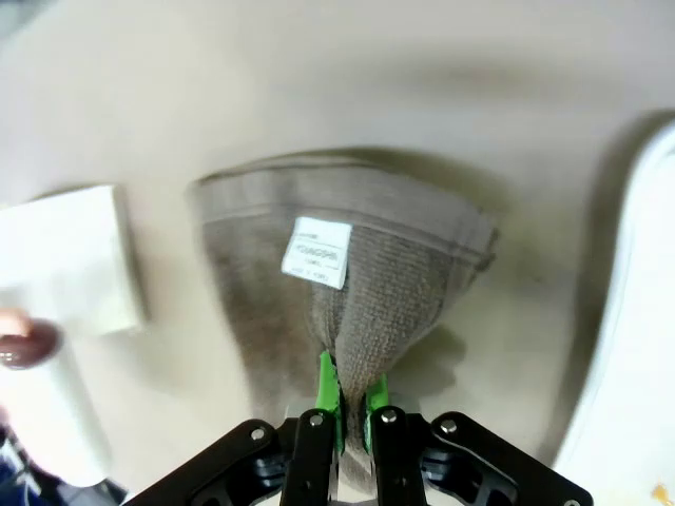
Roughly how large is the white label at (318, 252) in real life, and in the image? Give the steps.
Actual size ≈ 2.2 cm
Edge pixels: (310, 280), (328, 222)
Size in the image = √((328 - 310)² + (280 - 222)²) = 61 px
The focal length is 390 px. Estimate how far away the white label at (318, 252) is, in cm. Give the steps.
Distance = focal length · actual size / size in the image = 390 · 2.2 / 61 = 14.1 cm
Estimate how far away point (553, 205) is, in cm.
14.8
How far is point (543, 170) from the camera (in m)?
0.14
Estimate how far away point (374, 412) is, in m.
0.10
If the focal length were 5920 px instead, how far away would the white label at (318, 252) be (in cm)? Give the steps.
Distance = focal length · actual size / size in the image = 5920 · 2.2 / 61 = 213.5 cm
